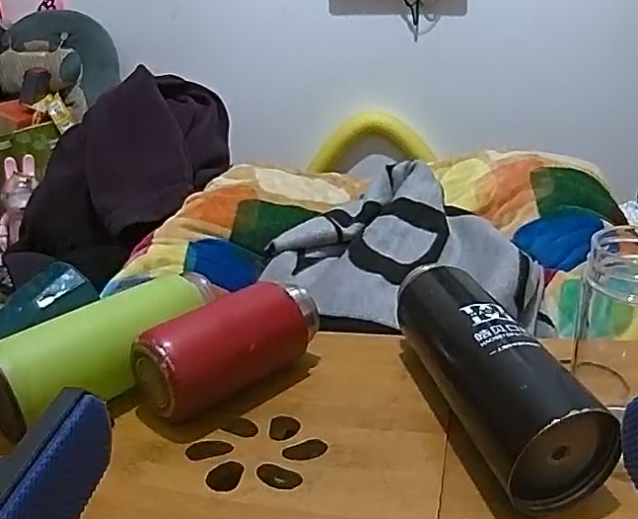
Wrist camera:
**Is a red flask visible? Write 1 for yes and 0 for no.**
1

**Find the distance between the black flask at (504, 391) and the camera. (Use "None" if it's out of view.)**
about 29 centimetres

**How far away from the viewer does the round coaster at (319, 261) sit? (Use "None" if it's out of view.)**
None

